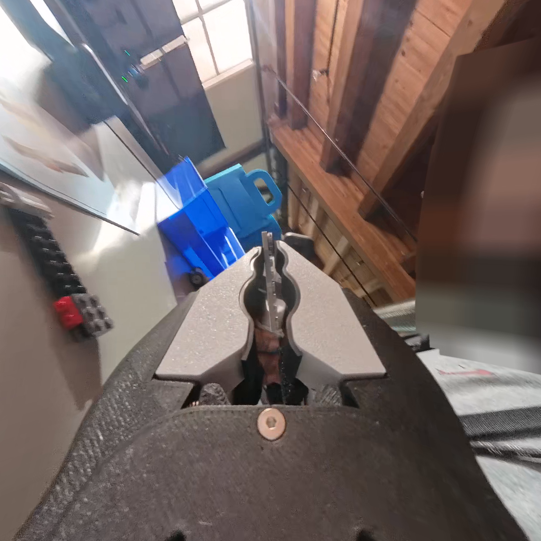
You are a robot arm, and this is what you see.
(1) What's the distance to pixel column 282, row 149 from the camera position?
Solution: Maybe 191.5 inches.
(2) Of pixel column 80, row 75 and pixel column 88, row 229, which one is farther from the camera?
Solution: I think pixel column 80, row 75.
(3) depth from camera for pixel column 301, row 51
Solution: Maybe 136.0 inches.
